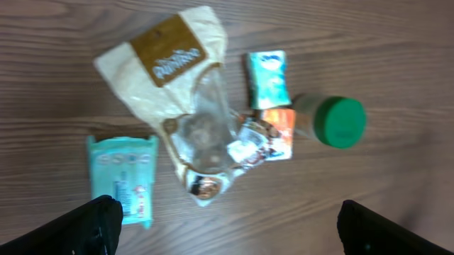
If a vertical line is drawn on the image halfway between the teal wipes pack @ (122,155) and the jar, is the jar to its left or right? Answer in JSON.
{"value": "right"}
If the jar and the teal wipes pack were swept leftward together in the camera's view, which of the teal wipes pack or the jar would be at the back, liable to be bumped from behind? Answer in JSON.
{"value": "the jar"}
